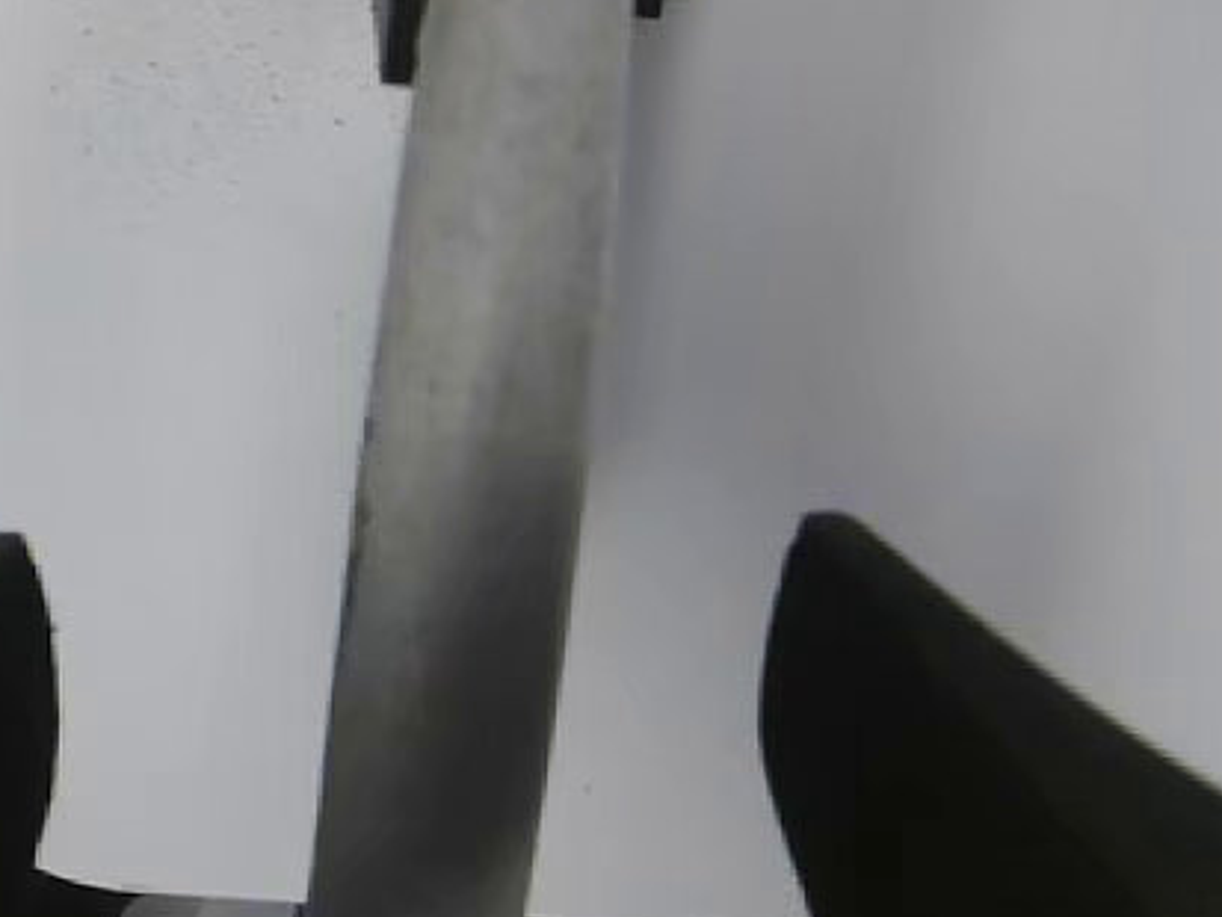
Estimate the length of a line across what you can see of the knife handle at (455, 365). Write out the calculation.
Actual span: about 1.7 cm
Opposite edges: (377, 354), (591, 384)
Span in the image = sqrt((591 - 377)^2 + (384 - 354)^2) = 216 px
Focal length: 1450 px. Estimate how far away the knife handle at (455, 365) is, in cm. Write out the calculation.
Depth = focal length * actual span / span in the image = 1450 * 1.7 / 216 = 11.4 cm
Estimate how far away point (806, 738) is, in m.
0.114
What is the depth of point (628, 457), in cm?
26.9
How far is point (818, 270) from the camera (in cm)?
26.0
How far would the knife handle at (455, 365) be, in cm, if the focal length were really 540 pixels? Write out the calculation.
Depth = focal length * actual span / span in the image = 540 * 1.7 / 216 = 4.2 cm
